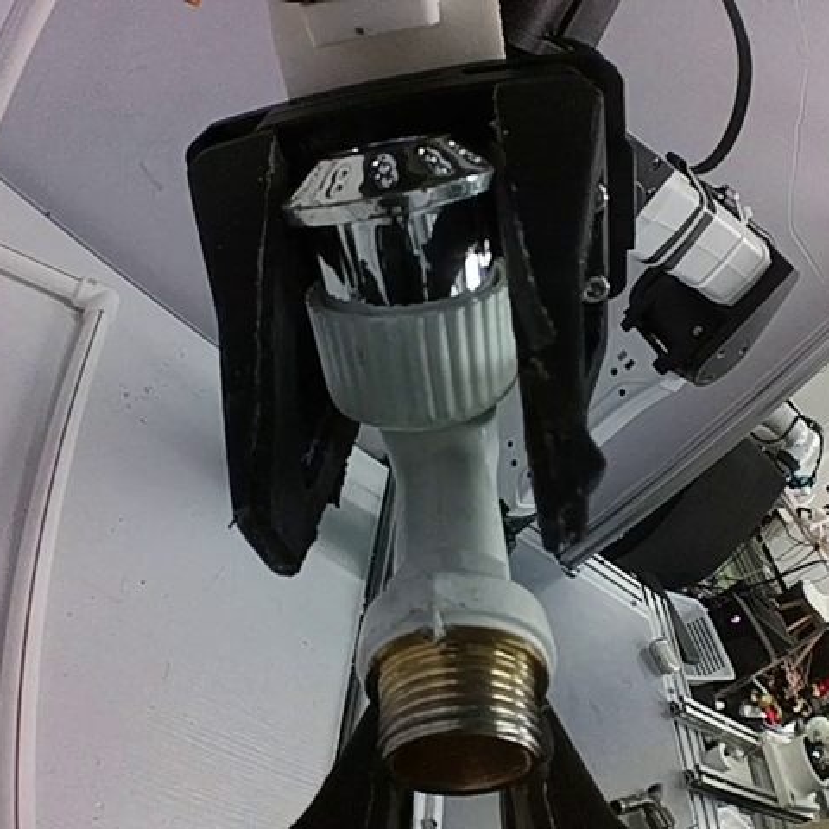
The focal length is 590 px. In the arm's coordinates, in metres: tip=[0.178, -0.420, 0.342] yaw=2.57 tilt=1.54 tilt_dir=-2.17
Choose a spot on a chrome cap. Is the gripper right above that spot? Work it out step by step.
Chrome cap: pixel (389, 182)
Going straight down, the gripper lands: below the image
Gap right in the image: about -0.060 m
Gap up in the image: about 0.035 m
Image right, in the arm's axes = (cos(yaw), sin(yaw)) = (cos(2.57), sin(2.57)) = (-0.841, 0.541)
Image up, in the arm's axes = (-sin(yaw), cos(yaw)) = (-0.541, -0.841)
Move = gap right * image right + gap up * image up = -0.060 * (-0.841, 0.541) + 0.035 * (-0.541, -0.841) = (0.032, -0.062) m
New position = tip + move = (0.178, -0.420) + (0.032, -0.062) = (0.210, -0.482) m
Length of the move = sqrt(0.032^2 + (-0.062)^2) = 0.070 m
Lined up (within 0.02 m)? 0.070 >= 0.02, so no
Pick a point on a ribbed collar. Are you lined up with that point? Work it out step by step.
Ribbed collar: pixel (410, 354)
Going straight down, the gripper lands: below the image
Gap right in the image: about -0.041 m
Gap up in the image: about 0.026 m
Image right, in the arm's axes = (cos(yaw), sin(yaw)) = (cos(2.57), sin(2.57)) = (-0.841, 0.541)
Image up, in the arm's axes = (-sin(yaw), cos(yaw)) = (-0.541, -0.841)
Move = gap right * image right + gap up * image up = -0.041 * (-0.841, 0.541) + 0.026 * (-0.541, -0.841) = (0.020, -0.044) m
New position = tip + move = (0.178, -0.420) + (0.020, -0.044) = (0.198, -0.464) m
Length of the move = sqrt(0.020^2 + (-0.044)^2) = 0.048 m
Lined up (within 0.02 m)? 0.048 >= 0.02, so no
